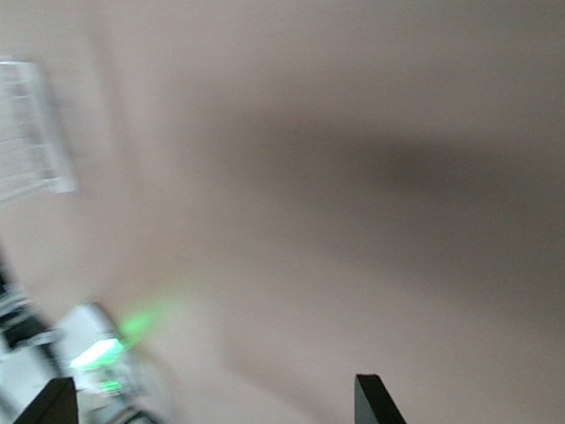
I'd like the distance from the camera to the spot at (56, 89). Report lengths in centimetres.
70.7 cm, roughly.

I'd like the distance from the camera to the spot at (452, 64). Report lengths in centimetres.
30.6 cm, roughly.

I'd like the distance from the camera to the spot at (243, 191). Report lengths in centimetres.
50.4 cm, roughly.

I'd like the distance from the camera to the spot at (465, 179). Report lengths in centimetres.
33.3 cm, roughly.

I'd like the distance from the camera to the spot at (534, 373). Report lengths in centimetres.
36.1 cm, roughly.

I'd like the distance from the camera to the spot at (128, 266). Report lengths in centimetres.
80.5 cm, roughly.

